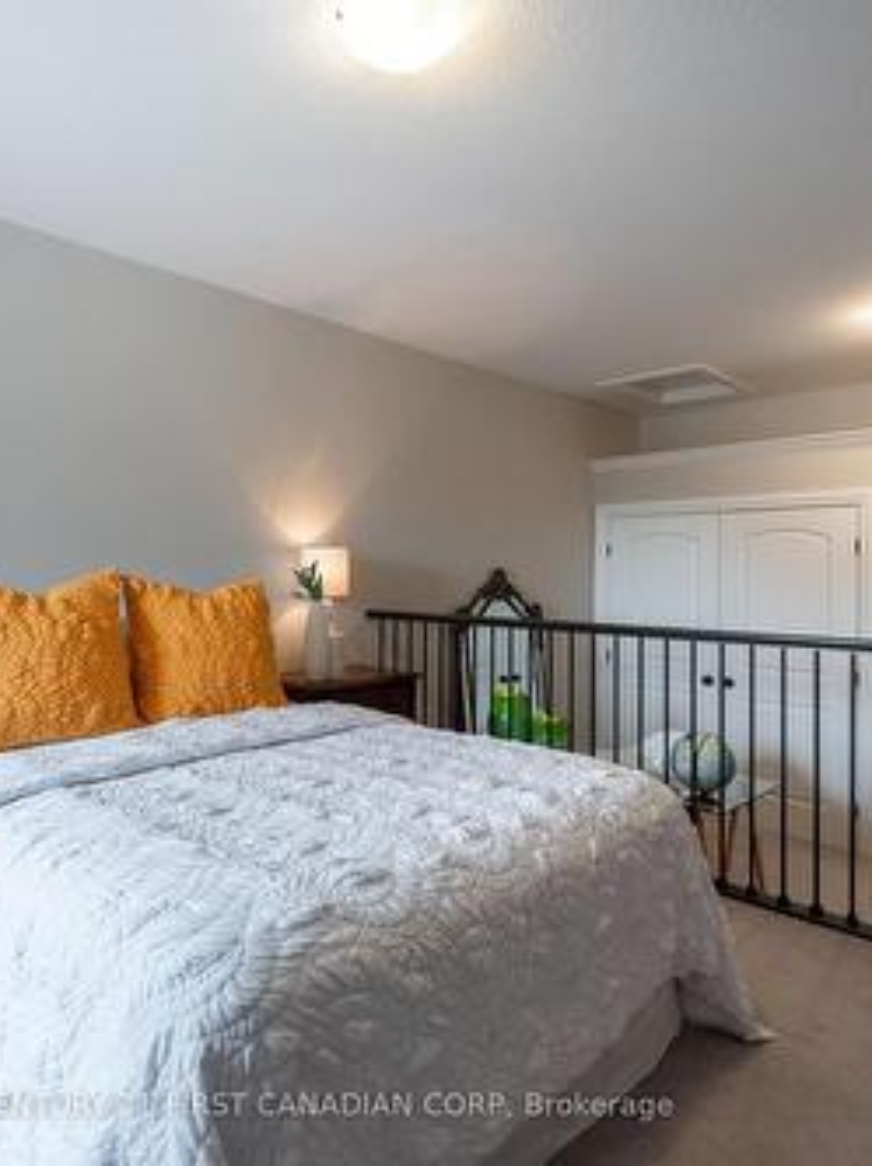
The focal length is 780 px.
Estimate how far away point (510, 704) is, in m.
3.99
